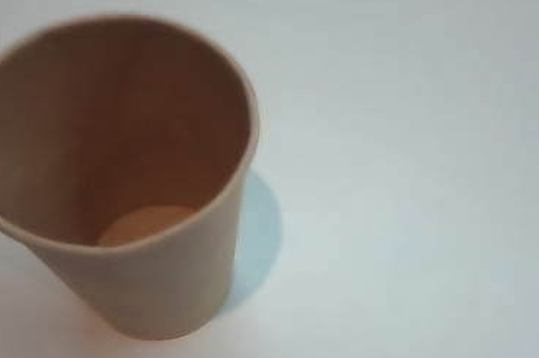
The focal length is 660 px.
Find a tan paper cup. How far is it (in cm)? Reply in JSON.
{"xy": [101, 140], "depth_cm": 21.6}
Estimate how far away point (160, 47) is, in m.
0.186
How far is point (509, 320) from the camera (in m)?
0.235
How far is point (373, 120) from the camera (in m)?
0.280
